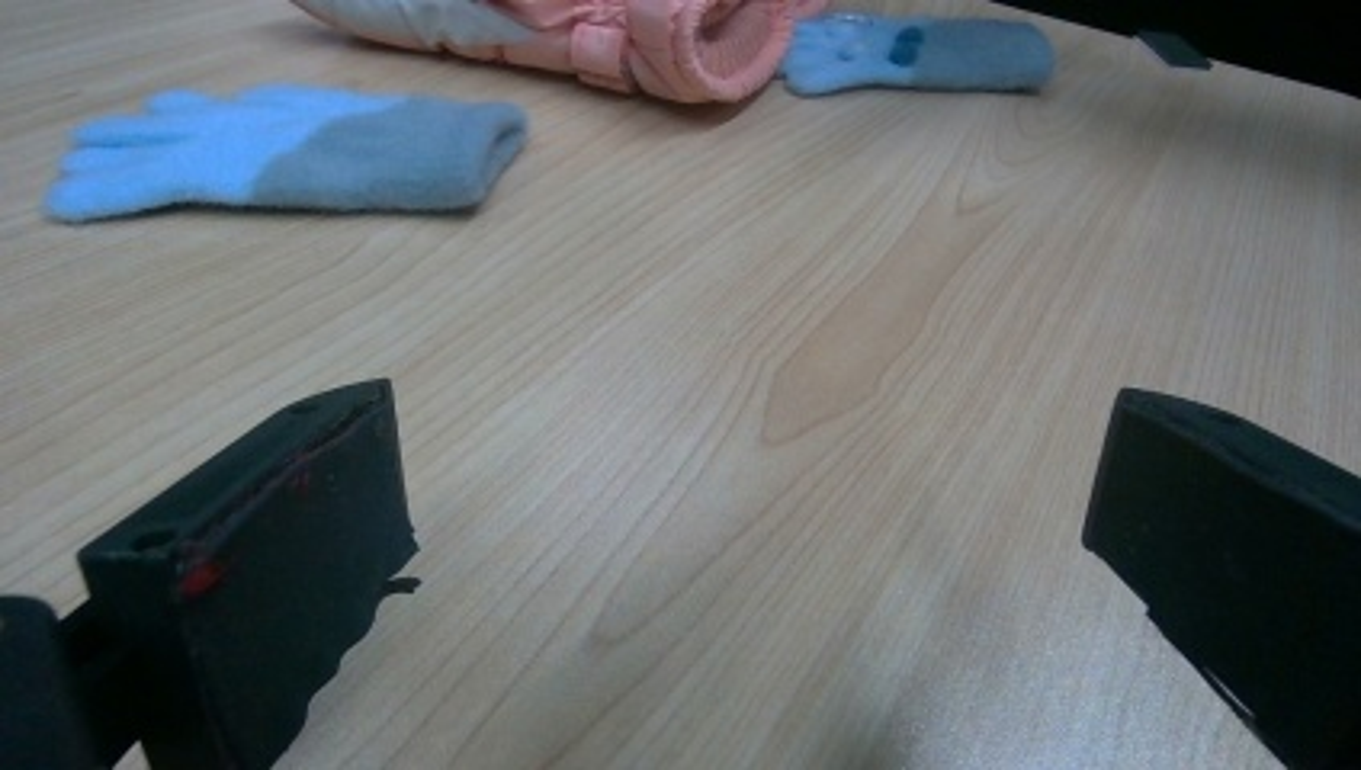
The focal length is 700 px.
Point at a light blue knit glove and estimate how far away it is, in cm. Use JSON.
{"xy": [290, 145], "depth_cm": 21.4}
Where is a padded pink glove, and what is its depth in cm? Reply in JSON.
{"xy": [678, 49], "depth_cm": 24.2}
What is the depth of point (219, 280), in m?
0.185
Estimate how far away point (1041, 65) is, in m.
0.303
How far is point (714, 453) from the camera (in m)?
0.155
